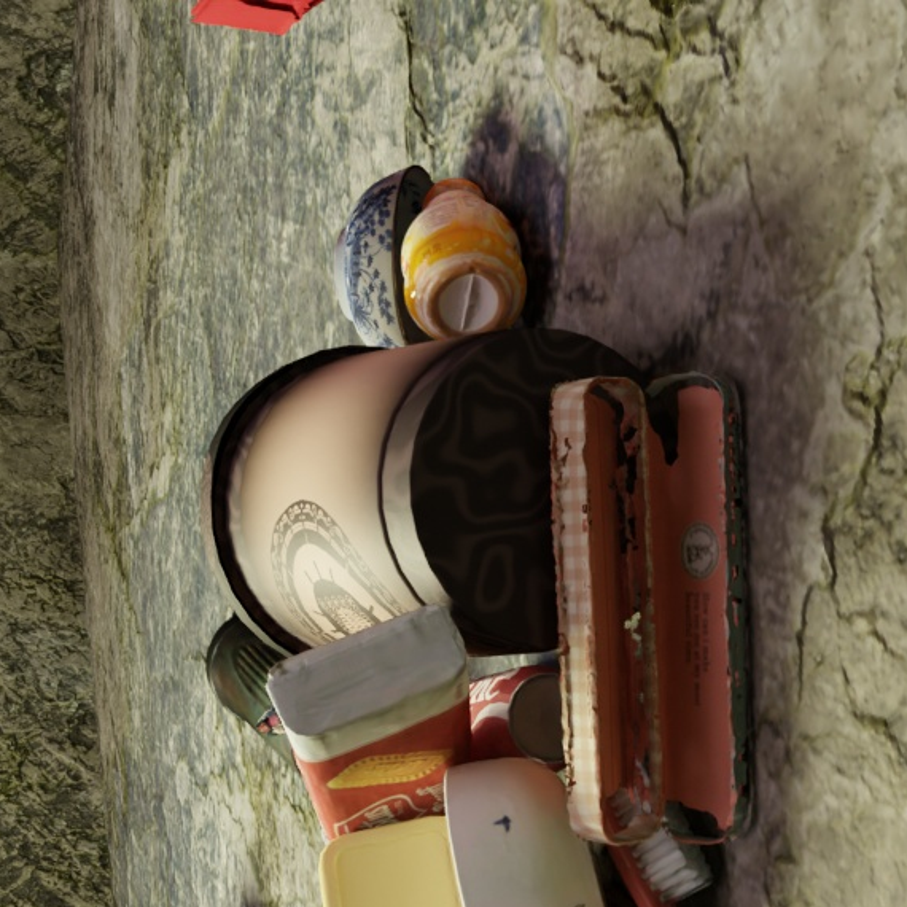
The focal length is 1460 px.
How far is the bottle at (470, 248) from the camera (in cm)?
76.7
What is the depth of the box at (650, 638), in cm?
56.8
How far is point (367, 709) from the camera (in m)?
0.629
